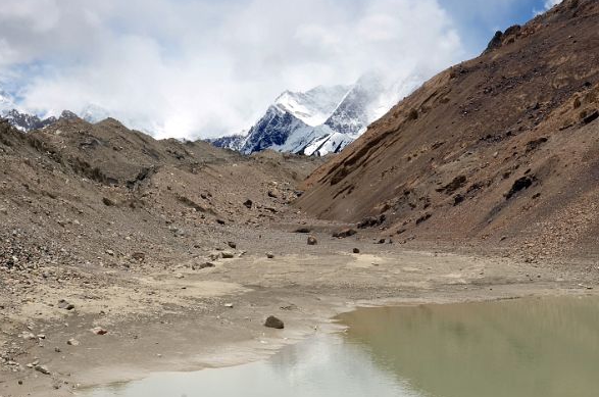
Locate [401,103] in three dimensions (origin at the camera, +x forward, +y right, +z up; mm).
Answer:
(66673, 9484, 8759)

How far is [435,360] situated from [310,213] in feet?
133

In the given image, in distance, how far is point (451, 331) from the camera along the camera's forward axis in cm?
1810

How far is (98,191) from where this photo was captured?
99.8ft

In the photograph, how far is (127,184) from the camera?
47.7 metres

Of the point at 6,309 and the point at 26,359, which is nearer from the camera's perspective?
the point at 26,359

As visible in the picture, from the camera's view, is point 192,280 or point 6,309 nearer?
point 6,309

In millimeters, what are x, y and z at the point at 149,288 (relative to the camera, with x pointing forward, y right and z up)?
(20676, -4380, -2631)

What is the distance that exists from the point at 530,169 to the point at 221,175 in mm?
30108

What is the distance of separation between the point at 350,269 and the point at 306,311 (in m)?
6.28

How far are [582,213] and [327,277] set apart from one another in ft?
40.2

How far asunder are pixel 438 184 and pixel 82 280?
90.2 feet

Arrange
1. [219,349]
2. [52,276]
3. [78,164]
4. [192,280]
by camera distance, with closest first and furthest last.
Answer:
[219,349] < [52,276] < [192,280] < [78,164]

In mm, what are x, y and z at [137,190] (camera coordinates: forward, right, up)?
(44387, -10080, 476)

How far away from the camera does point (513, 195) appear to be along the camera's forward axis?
1407 inches

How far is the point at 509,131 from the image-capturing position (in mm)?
46603

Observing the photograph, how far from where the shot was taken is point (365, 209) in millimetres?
49231

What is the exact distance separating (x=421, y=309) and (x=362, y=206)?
2939cm

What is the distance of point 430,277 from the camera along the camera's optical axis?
1003 inches

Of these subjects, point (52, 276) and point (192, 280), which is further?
point (192, 280)

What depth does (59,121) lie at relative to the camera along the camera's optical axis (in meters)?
70.0

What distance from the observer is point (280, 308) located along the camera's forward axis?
20.2 m

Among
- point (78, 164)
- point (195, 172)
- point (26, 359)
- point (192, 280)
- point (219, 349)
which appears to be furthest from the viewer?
point (195, 172)
